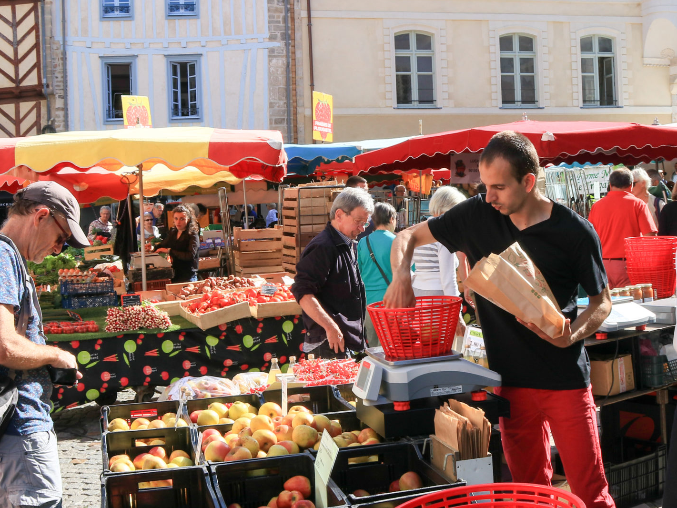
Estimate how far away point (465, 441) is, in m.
2.918
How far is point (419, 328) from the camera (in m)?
3.203
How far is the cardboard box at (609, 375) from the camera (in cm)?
488.3
